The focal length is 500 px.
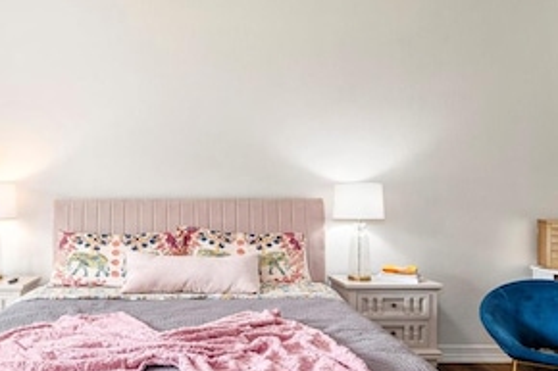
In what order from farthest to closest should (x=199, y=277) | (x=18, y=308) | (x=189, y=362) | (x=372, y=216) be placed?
(x=372, y=216), (x=199, y=277), (x=18, y=308), (x=189, y=362)

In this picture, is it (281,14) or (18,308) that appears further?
(281,14)

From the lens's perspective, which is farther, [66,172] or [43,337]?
[66,172]

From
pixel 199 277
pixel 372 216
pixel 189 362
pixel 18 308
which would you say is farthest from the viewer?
pixel 372 216

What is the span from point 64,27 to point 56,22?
2.8 inches

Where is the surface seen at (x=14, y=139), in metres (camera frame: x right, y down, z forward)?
(-1.98, -0.35, 3.45)

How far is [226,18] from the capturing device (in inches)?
147

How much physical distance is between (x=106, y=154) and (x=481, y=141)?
9.14ft

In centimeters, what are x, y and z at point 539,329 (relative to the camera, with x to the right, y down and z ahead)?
(153, 88, 341)

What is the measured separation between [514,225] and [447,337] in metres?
0.96

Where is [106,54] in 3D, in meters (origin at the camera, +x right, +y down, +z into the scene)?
(-1.29, -0.97, 3.56)

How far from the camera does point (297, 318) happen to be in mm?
2532

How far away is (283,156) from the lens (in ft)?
12.5

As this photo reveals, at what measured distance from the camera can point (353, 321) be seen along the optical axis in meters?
2.47

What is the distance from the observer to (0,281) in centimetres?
316

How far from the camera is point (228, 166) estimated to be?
374 cm

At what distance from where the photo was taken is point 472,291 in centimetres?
405

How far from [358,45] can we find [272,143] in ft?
3.19

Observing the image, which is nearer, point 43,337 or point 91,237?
point 43,337

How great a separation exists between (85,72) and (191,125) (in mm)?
885

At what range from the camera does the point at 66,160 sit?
3.52 metres

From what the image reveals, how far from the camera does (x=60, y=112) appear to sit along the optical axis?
3503mm

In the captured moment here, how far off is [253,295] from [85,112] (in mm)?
1828
